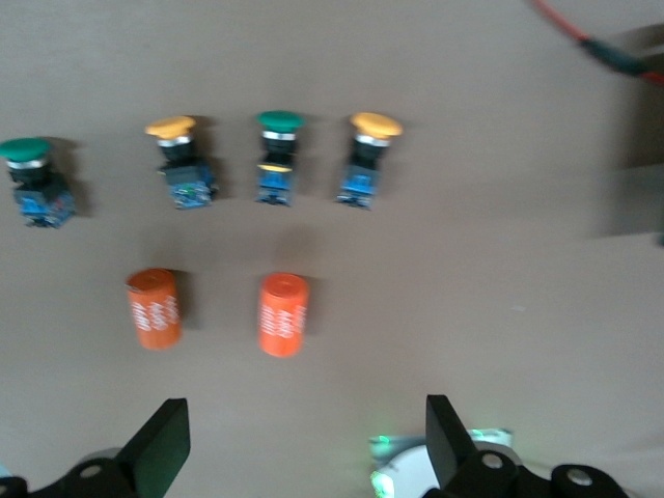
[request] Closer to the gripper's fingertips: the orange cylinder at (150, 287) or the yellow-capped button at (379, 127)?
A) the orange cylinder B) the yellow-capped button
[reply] B)
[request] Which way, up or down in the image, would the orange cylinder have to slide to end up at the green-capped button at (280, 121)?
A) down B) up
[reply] B)
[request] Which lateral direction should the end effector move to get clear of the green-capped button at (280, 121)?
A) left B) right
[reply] B)
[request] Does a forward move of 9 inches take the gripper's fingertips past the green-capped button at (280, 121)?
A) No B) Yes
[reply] B)
